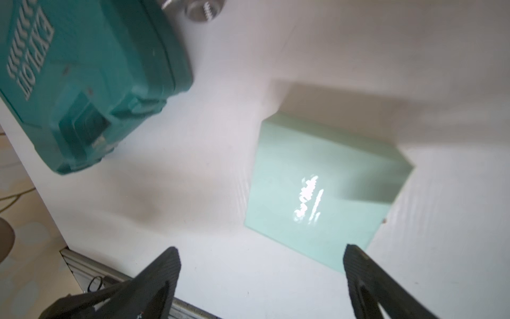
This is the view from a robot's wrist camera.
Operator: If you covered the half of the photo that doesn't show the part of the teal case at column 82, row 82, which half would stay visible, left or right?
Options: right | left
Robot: left
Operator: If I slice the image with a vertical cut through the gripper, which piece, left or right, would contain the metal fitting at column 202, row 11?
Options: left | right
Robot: left
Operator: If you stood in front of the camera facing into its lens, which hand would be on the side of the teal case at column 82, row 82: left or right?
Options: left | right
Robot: right
